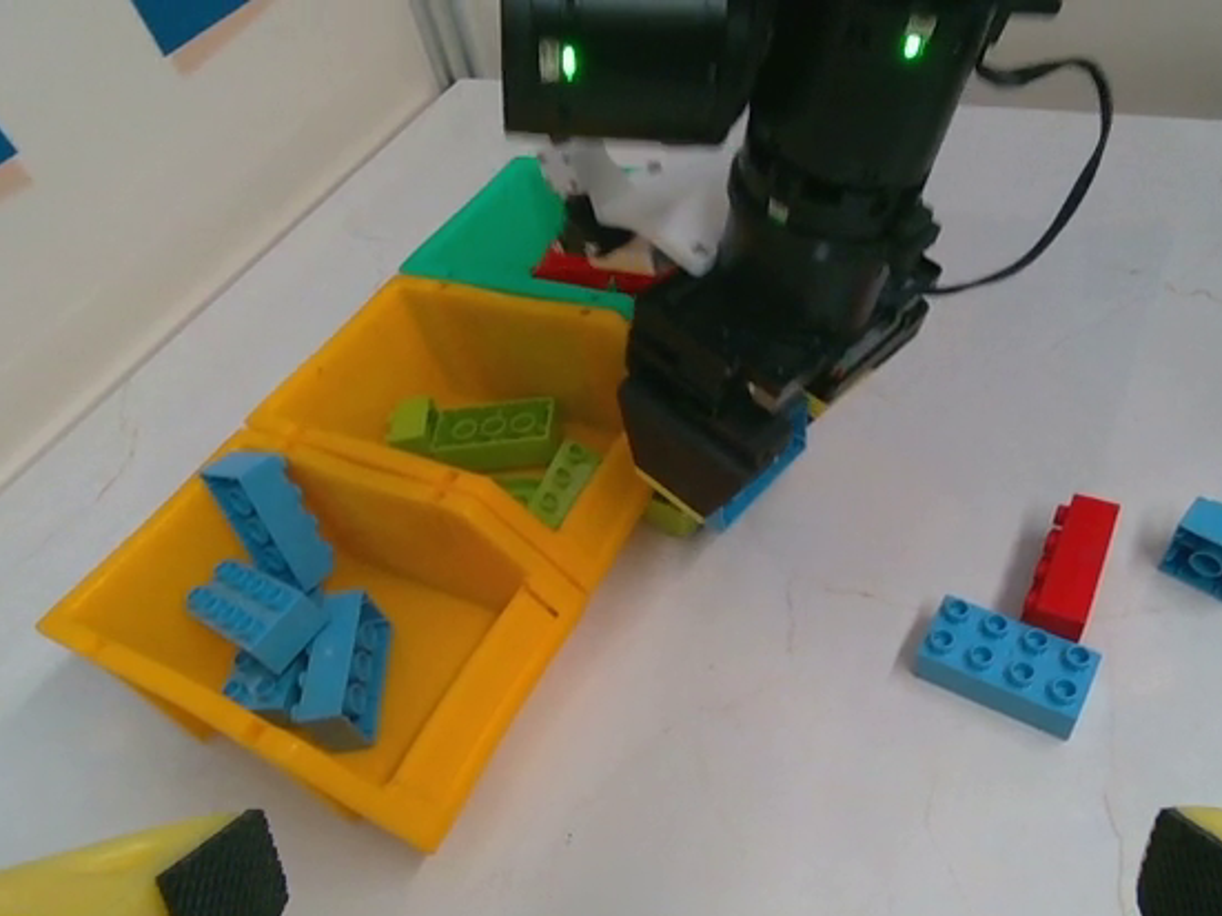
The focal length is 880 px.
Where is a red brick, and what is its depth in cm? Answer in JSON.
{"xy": [1072, 564], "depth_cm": 34.7}
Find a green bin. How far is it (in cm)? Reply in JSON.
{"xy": [493, 233], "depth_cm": 50.5}
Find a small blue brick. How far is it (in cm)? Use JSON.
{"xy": [1216, 546], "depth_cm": 35.0}
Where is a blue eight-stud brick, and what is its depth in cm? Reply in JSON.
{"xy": [1005, 664], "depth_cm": 33.6}
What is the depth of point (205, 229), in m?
0.638
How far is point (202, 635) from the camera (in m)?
0.384
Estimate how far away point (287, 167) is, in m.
0.691
